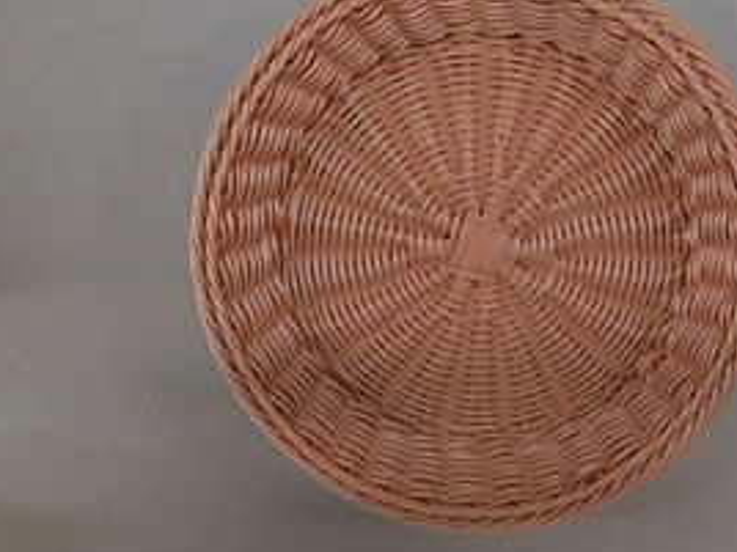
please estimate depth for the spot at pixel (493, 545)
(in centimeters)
The spot at pixel (493, 545) appears at a camera distance of 61.8 cm.
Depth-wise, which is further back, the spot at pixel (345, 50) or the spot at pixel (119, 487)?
Of the spot at pixel (345, 50) and the spot at pixel (119, 487), the one sitting further away is the spot at pixel (119, 487).
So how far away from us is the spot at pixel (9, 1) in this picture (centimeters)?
The depth of the spot at pixel (9, 1) is 60.6 cm.
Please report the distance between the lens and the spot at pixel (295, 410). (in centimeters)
The spot at pixel (295, 410) lies at roughly 57.3 cm from the camera.
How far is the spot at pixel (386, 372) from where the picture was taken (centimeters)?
The range from the camera to the spot at pixel (386, 372) is 59.5 cm.
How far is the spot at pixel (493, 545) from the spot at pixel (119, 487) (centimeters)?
Going straight from the spot at pixel (493, 545) to the spot at pixel (119, 487) covers 22.4 cm.
